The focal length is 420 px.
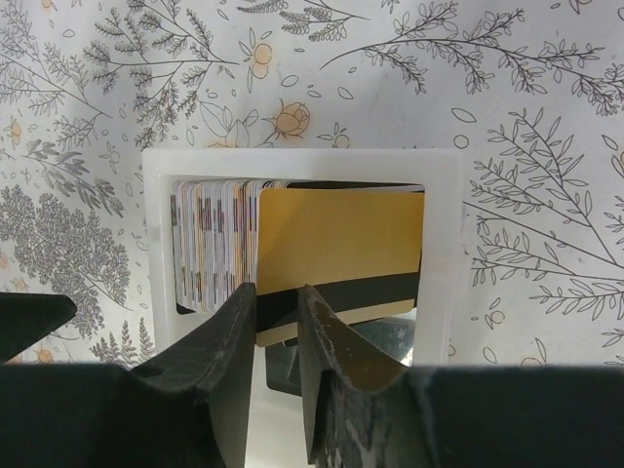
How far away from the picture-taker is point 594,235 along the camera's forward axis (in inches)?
7.10

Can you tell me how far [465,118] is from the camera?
19.0 centimetres

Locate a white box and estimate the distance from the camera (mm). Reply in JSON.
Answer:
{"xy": [442, 253], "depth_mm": 134}

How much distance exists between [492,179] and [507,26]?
0.062m

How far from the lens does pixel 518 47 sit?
0.178m

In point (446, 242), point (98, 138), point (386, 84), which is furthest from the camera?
point (98, 138)

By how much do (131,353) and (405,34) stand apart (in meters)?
0.272

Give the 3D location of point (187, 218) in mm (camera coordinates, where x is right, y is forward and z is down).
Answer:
(-49, 162, -6)

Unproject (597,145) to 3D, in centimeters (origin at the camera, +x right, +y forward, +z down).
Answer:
(11.2, 17.4, -3.5)

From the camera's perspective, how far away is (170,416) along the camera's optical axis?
46 mm

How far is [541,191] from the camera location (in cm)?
18.5

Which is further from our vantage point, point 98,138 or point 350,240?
point 98,138

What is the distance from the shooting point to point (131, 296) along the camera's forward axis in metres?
0.290

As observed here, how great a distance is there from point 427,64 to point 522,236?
0.086 m

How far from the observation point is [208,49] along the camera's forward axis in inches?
9.08

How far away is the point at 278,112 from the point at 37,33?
198 mm

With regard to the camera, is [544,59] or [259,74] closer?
[544,59]

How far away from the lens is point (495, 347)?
203mm
